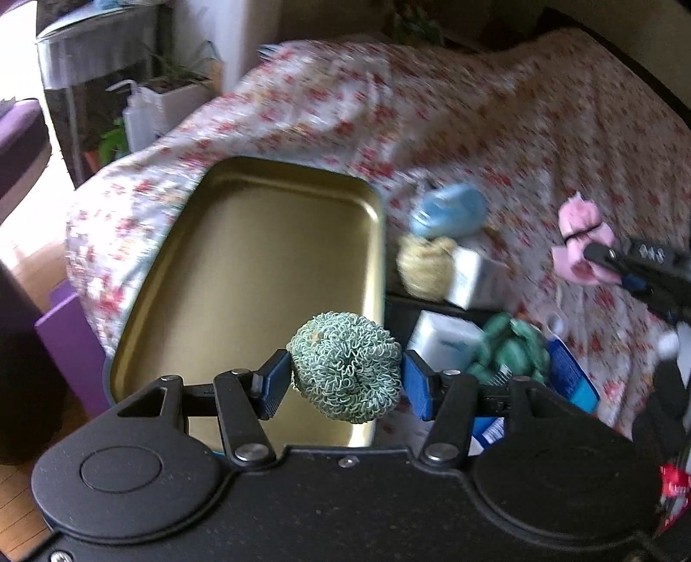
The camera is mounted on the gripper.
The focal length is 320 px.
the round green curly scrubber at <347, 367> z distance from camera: 12.7 centimeters
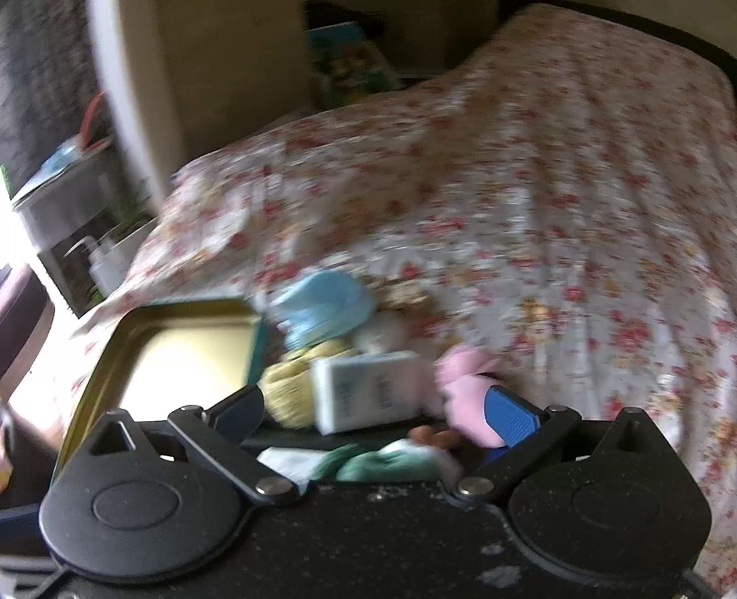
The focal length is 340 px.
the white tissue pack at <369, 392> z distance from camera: 22.7 centimeters
